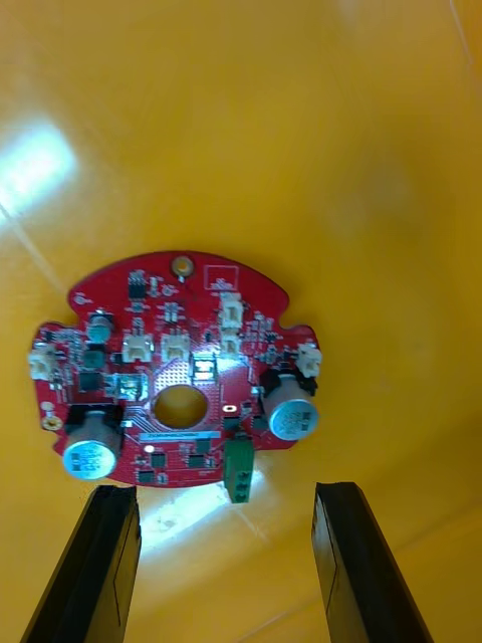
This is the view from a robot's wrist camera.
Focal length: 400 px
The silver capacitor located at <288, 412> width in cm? My estimate is 1.4 cm.
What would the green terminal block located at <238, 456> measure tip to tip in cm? I'd put the green terminal block located at <238, 456> at 2.3 cm.
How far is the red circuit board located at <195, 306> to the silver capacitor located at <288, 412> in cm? 4.3 cm or so.
